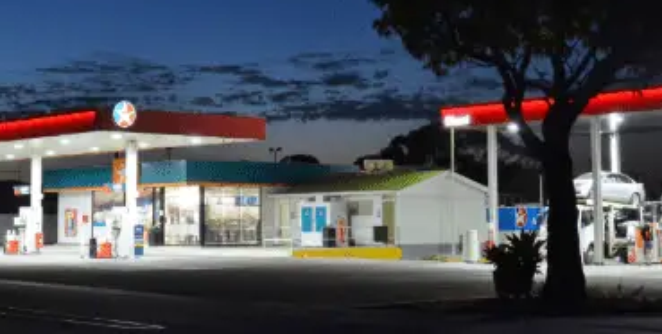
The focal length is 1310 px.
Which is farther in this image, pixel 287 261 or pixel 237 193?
pixel 237 193

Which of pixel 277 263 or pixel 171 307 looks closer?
pixel 171 307

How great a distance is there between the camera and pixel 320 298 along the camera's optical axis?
25.7m

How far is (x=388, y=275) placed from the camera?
112 ft

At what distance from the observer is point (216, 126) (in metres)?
46.5

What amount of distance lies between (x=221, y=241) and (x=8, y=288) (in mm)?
41156

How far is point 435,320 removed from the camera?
2078 centimetres

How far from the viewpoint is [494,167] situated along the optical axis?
44317mm

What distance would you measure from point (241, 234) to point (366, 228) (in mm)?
11318

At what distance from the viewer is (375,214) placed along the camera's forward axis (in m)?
61.4

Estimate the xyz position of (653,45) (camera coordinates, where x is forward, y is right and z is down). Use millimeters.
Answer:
(22801, 5680, -2129)

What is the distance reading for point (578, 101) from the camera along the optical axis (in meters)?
23.9

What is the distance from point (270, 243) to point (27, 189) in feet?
49.5

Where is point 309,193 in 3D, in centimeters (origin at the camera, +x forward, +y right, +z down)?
(6598, -108, 131)

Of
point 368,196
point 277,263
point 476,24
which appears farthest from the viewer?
point 368,196

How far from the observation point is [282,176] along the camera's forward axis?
72182 millimetres

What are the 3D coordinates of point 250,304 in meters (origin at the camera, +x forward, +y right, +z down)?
(24.50, -1.51, 2.56)

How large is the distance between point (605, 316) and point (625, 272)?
45.8ft

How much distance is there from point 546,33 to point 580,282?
461cm

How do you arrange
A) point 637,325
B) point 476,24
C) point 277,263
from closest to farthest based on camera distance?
1. point 637,325
2. point 476,24
3. point 277,263

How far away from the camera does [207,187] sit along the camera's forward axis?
2787 inches

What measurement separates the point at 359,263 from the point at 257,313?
67.5 feet

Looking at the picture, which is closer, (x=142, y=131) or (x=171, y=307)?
(x=171, y=307)
